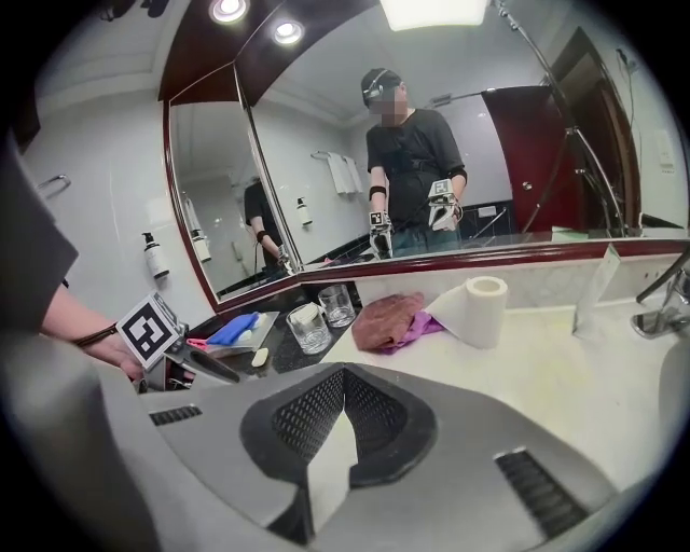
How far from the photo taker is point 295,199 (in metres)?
0.92

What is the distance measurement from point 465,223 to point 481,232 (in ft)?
0.83

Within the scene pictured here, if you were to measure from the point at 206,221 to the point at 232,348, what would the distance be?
1636mm

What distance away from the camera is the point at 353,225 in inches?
55.75

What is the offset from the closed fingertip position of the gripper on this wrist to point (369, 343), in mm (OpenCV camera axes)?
(50, 63, 187)

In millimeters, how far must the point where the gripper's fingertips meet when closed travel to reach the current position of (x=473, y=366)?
231

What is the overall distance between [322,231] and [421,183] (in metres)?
0.69

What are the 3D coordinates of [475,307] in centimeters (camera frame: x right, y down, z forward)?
(19.4, 3.9, 20.5)

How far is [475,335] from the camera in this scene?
0.712 ft

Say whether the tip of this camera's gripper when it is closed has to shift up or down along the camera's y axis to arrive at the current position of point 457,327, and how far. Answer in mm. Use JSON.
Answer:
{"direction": "down", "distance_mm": 28}

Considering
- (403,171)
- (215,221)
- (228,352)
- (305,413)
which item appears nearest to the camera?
(305,413)

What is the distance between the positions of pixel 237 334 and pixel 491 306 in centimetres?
58.1

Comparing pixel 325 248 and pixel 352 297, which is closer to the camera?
pixel 352 297

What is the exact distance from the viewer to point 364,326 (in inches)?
13.94

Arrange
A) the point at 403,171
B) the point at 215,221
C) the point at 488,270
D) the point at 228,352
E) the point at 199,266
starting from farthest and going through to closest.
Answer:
the point at 215,221
the point at 403,171
the point at 199,266
the point at 228,352
the point at 488,270

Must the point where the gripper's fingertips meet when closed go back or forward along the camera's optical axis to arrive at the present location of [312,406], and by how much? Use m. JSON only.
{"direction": "back", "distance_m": 0.037}

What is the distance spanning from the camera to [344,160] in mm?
1284

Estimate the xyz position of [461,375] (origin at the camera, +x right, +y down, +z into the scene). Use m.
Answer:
(0.169, 0.138, 0.189)

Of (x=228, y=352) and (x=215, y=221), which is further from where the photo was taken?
(x=215, y=221)

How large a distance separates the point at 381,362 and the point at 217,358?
51.7 cm

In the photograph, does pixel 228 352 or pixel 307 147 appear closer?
pixel 228 352

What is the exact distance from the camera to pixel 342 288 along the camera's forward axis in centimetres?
43.7

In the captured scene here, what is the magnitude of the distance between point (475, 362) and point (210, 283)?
82.2cm

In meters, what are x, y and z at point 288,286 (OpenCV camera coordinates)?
(-0.210, 0.018, 0.570)

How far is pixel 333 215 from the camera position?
1.21 meters

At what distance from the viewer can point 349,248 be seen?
4.503 feet

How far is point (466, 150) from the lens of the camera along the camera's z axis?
139.1 cm
